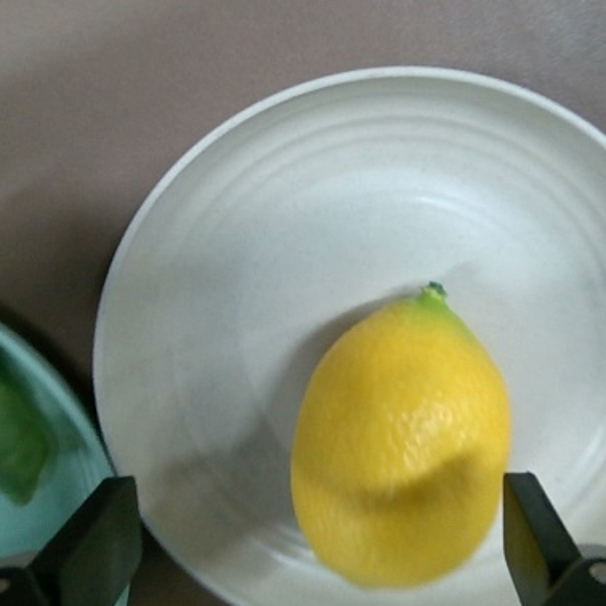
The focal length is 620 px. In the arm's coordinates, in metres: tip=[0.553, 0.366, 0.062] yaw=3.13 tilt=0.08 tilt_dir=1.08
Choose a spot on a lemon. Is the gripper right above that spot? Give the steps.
Lemon: pixel (403, 432)
Spot straight below the gripper: (322, 481)
Offset right in the picture ≈ 0.021 m
Offset up in the picture ≈ 0.014 m
Picture right, in the arm's axes = (cos(yaw), sin(yaw)) = (cos(3.13), sin(3.13)) = (-1.000, 0.012)
Picture up, in the arm's axes = (-sin(yaw), cos(yaw)) = (-0.012, -1.000)
Move = offset right × picture right + offset up × picture up = 0.021 × (-1.000, 0.012) + 0.014 × (-0.012, -1.000) = (-0.021, -0.014) m
Target = tip + move = (0.553, 0.366) + (-0.021, -0.014) = (0.532, 0.352) m
Distance to move = √((-0.021)² + (-0.014)²) = 0.025 m
Lined up (within 0.02 m)? 0.025 ≥ 0.02, so no
